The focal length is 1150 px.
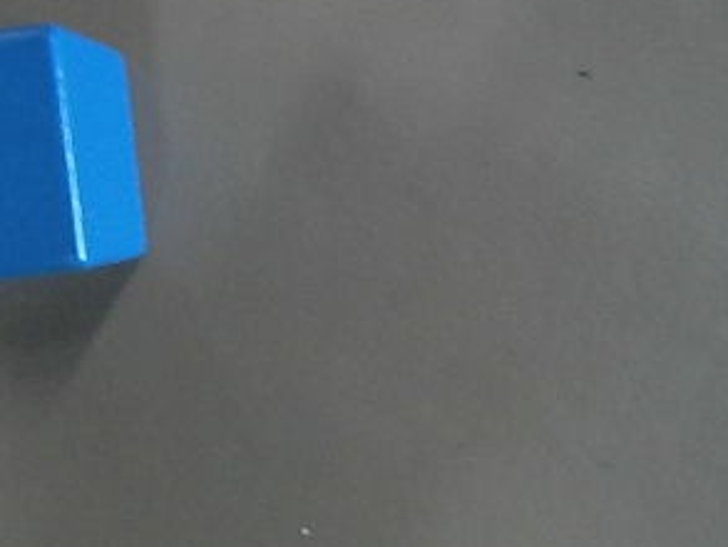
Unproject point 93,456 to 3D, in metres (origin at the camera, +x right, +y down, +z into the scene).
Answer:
(-0.067, 0.045, 0.286)

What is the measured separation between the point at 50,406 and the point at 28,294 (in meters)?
0.028

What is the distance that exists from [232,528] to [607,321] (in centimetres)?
10.4

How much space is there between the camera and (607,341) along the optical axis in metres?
0.274

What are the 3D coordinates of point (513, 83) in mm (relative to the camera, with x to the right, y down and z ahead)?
(35, -45, 271)

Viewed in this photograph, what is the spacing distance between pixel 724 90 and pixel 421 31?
72mm

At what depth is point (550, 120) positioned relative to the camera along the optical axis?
0.271 metres

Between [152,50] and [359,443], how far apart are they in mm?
108

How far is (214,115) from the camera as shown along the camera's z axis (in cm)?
27.8

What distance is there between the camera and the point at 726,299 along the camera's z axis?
271mm

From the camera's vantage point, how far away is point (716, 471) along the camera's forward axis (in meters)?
0.274

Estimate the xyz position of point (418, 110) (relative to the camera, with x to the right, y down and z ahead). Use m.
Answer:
(0.013, -0.039, 0.274)

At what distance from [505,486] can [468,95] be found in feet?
0.308

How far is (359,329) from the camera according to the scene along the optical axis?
278mm

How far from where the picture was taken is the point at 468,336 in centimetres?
27.7

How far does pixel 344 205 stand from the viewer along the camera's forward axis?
0.907 feet

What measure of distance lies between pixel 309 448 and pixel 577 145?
9.7 cm

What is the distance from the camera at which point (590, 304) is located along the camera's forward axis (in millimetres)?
274
